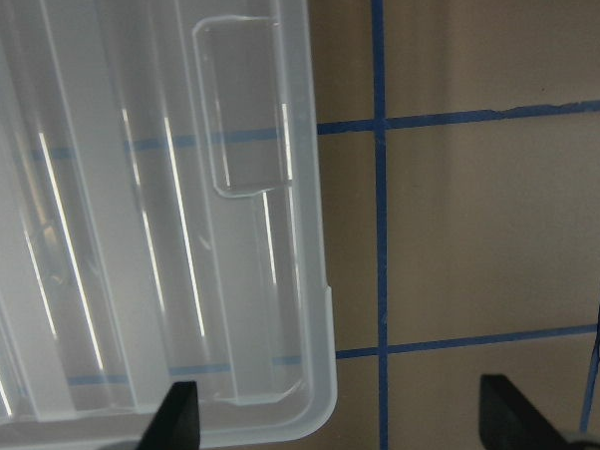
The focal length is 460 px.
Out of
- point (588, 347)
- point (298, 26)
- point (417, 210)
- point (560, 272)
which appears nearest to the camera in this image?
point (298, 26)

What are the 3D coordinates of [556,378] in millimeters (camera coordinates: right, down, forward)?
(289, 173, 520)

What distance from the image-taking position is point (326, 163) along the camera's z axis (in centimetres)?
42.5

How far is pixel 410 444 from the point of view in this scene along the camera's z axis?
1.771ft

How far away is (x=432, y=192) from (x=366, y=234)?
7.4cm

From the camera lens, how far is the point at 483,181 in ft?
1.436

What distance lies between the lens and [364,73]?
40.0 centimetres

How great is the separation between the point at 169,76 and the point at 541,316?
44.1 centimetres

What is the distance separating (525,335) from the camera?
19.64 inches

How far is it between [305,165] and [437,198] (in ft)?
0.787

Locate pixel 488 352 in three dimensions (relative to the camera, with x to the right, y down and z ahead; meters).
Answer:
(0.205, 0.139, 0.504)

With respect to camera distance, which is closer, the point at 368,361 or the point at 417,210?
the point at 417,210

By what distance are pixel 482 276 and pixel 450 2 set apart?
0.261 meters

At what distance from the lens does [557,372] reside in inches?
20.36

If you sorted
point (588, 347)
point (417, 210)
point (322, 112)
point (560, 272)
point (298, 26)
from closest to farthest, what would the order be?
point (298, 26) < point (322, 112) < point (417, 210) < point (560, 272) < point (588, 347)

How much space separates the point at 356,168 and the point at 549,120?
0.596ft

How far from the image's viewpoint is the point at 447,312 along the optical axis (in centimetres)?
48.4

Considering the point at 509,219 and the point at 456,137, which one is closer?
the point at 456,137

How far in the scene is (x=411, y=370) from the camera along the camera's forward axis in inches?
19.89

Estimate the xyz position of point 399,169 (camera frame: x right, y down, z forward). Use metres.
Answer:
(0.092, -0.052, 0.430)

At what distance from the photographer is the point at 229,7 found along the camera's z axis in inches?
14.85

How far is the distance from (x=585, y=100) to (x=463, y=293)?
0.214m

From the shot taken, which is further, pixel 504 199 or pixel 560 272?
pixel 560 272
